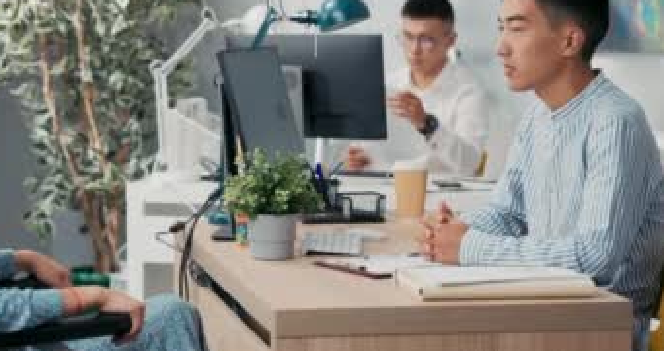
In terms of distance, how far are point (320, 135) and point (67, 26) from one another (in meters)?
2.02

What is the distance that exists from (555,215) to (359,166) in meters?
1.61

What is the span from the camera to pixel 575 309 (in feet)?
8.33

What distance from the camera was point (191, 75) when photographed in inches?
235

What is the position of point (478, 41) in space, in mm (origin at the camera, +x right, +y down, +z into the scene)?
(552, -505, 6212)

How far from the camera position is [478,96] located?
5.26 metres

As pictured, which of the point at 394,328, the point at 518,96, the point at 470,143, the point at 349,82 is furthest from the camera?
the point at 518,96

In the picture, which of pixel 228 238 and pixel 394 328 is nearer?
pixel 394 328

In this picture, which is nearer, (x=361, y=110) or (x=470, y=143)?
(x=361, y=110)

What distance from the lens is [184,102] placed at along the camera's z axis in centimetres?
480

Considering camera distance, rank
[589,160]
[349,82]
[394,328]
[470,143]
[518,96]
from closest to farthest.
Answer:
[394,328] < [589,160] < [349,82] < [470,143] < [518,96]

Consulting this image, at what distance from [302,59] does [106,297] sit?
139 cm

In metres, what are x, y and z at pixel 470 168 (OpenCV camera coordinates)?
(0.42, -0.02, 5.02)

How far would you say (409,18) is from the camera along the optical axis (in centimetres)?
526

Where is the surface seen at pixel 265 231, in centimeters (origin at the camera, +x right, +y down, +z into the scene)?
(-12, 10, 297)

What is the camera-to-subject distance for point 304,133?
3950mm

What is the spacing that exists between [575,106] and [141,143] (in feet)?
9.94

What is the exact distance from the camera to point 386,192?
4.28 metres

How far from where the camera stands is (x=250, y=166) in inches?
126

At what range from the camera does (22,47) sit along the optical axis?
225 inches

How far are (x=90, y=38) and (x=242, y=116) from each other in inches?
99.3

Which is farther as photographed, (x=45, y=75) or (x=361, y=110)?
(x=45, y=75)

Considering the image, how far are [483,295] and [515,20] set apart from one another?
73cm
